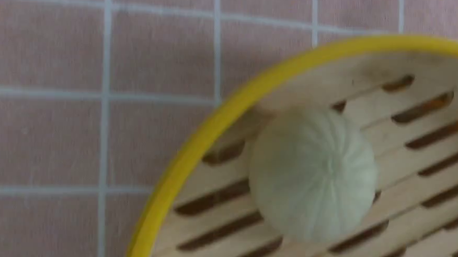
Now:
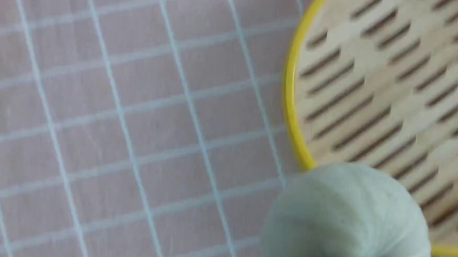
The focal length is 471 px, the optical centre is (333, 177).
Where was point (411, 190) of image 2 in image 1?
out of view
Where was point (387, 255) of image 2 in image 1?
moved
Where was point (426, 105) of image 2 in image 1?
out of view
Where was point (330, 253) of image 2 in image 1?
moved
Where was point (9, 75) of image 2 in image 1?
out of view
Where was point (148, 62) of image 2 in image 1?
out of view
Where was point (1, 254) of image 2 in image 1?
out of view
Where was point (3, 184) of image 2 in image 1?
out of view
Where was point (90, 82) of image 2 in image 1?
out of view
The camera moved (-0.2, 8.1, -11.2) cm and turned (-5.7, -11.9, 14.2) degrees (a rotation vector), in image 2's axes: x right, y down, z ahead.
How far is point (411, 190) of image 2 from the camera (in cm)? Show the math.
Match in image 1: out of view, so can't triangulate
Estimated depth ≈ 31.4 cm
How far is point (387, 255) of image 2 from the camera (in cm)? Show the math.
Match in image 1: it moved, so can't triangulate
Estimated depth ≈ 11.5 cm
